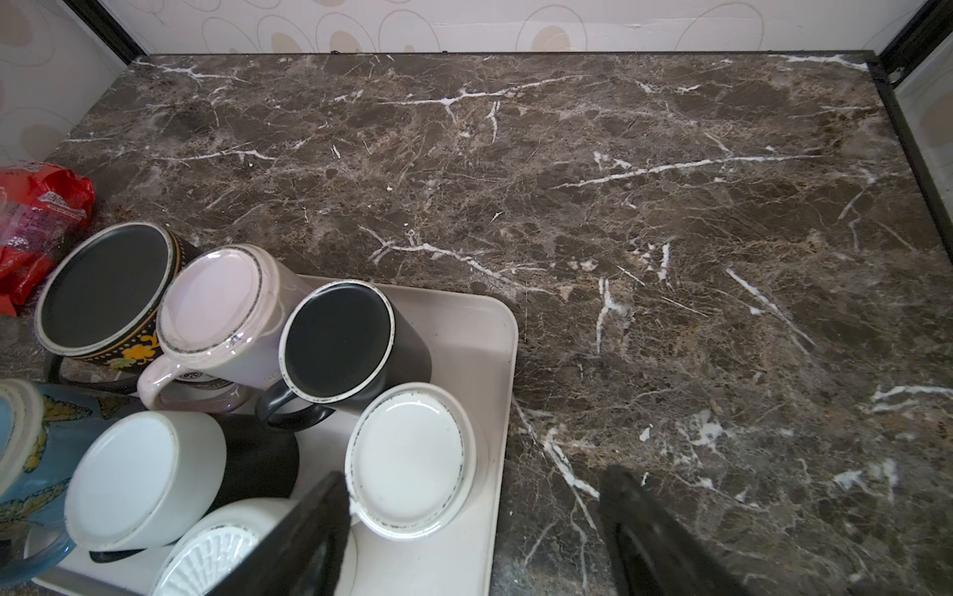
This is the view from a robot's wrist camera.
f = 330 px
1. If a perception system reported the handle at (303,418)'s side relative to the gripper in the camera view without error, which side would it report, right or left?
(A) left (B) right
A
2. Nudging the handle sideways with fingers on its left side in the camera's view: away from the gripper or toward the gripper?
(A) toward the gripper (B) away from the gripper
A
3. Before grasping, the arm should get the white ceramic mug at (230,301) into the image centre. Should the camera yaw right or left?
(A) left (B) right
A
